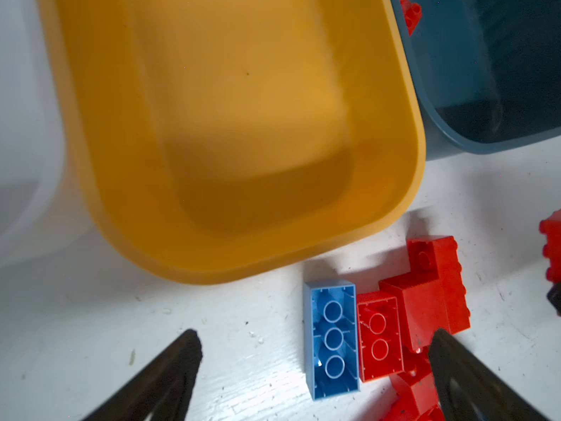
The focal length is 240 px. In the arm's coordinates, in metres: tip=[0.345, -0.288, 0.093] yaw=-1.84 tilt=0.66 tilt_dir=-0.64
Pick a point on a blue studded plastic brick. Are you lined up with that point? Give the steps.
Blue studded plastic brick: at (329, 300)
Where the gripper would land if lowered straight down: (280, 296)
Error right in the image: about 0.029 m
Error up in the image: about 0.000 m
Image right, in the arm's axes = (cos(yaw), sin(yaw)) = (cos(-1.84), sin(-1.84)) = (-0.266, -0.964)
Image up, in the arm's axes = (-sin(yaw), cos(yaw)) = (0.964, -0.266)
Move = error right * image right + error up * image up = 0.029 * (-0.266, -0.964) + 0.000 * (0.964, -0.266) = (-0.008, -0.028) m
New position = tip + move = (0.345, -0.288) + (-0.008, -0.028) = (0.337, -0.316) m
Length of the move = sqrt((-0.008)^2 + (-0.028)^2) = 0.029 m
Lined up (within 0.02 m)? 0.029 >= 0.02, so no
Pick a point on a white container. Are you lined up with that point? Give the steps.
White container: at (30, 212)
Where the gripper would land if lowered straight down: (280, 296)
Error right in the image: about -0.102 m
Error up in the image: about 0.046 m
Image right, in the arm's axes = (cos(yaw), sin(yaw)) = (cos(-1.84), sin(-1.84)) = (-0.266, -0.964)
Image up, in the arm's axes = (-sin(yaw), cos(yaw)) = (0.964, -0.266)
Move = error right * image right + error up * image up = -0.102 * (-0.266, -0.964) + 0.046 * (0.964, -0.266) = (0.071, 0.086) m
New position = tip + move = (0.345, -0.288) + (0.071, 0.086) = (0.416, -0.202) m
Length of the move = sqrt(0.071^2 + 0.086^2) = 0.112 m
Lined up (within 0.02 m)? 0.112 >= 0.02, so no
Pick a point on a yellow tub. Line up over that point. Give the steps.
Yellow tub: at (242, 116)
Where the gripper would land if lowered straight down: (280, 296)
Error right in the image: about -0.031 m
Error up in the image: about 0.119 m
Image right, in the arm's axes = (cos(yaw), sin(yaw)) = (cos(-1.84), sin(-1.84)) = (-0.266, -0.964)
Image up, in the arm's axes = (-sin(yaw), cos(yaw)) = (0.964, -0.266)
Move = error right * image right + error up * image up = -0.031 * (-0.266, -0.964) + 0.119 * (0.964, -0.266) = (0.123, -0.002) m
New position = tip + move = (0.345, -0.288) + (0.123, -0.002) = (0.468, -0.290) m
Length of the move = sqrt(0.123^2 + (-0.002)^2) = 0.123 m
Lined up to begin with (within 0.02 m)? 0.123 >= 0.02, so no
